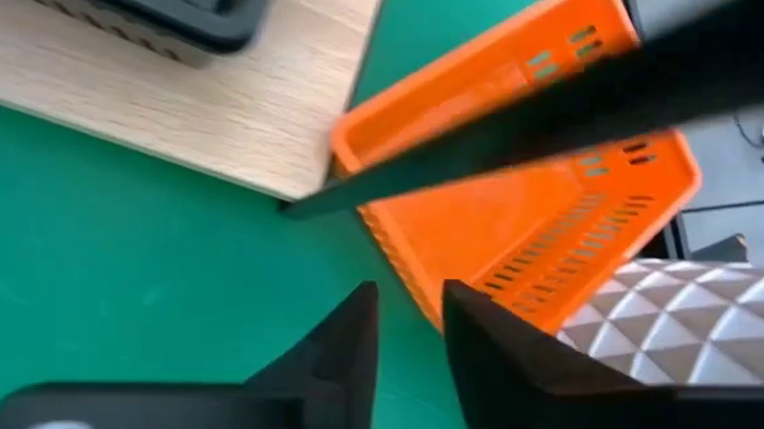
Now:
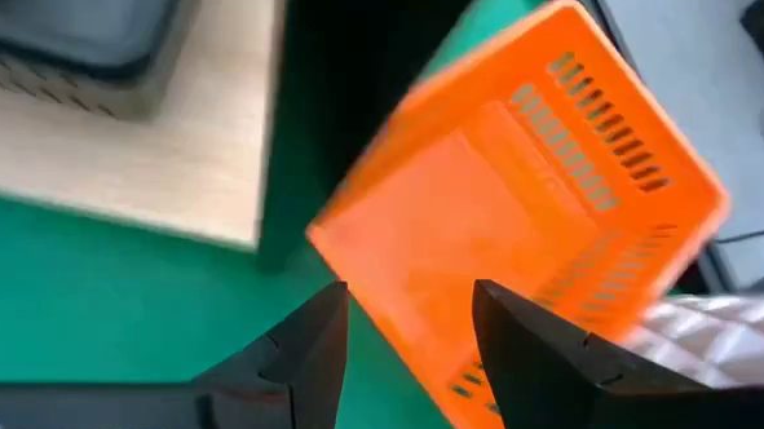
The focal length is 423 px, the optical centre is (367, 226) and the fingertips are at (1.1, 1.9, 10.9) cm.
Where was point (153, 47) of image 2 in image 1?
[255, 22]
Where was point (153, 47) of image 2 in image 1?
[255, 22]
